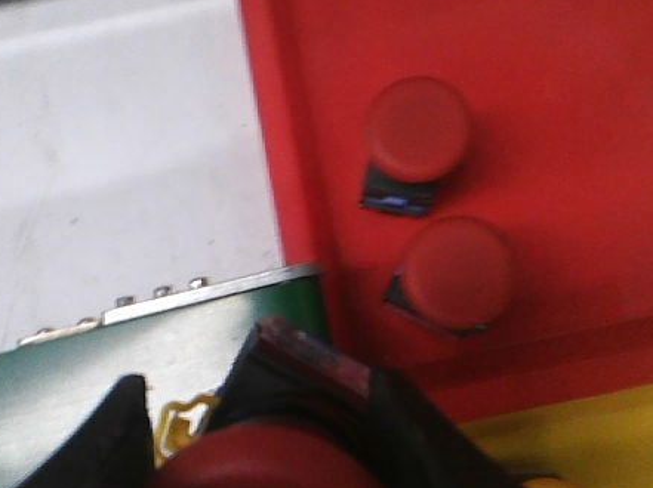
In the photo, is the red button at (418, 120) right or left of the red tray at (576, 11)? left
Is the red button under 70 mm wide? yep
The red tray at (576, 11) won't move. To reach it, does the red button go up or down in the image? up
